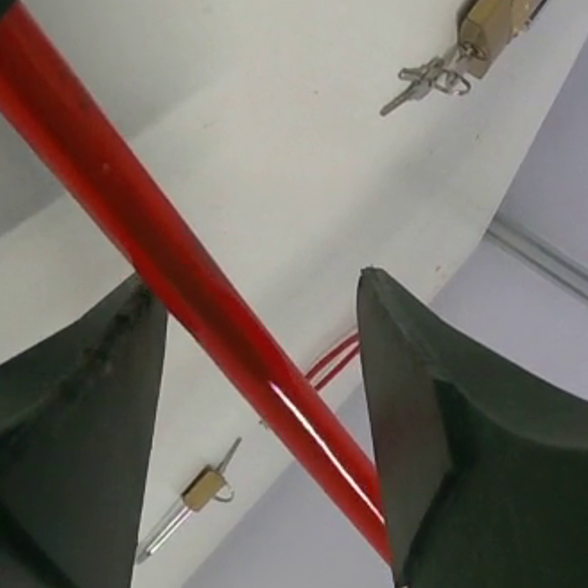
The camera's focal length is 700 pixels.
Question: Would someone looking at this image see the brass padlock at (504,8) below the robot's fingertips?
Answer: No.

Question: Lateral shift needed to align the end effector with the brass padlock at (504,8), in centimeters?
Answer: Right: 10.7 cm.

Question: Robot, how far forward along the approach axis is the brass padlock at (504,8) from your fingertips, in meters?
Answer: Approximately 0.183 m.

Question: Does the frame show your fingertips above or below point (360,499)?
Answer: Above.

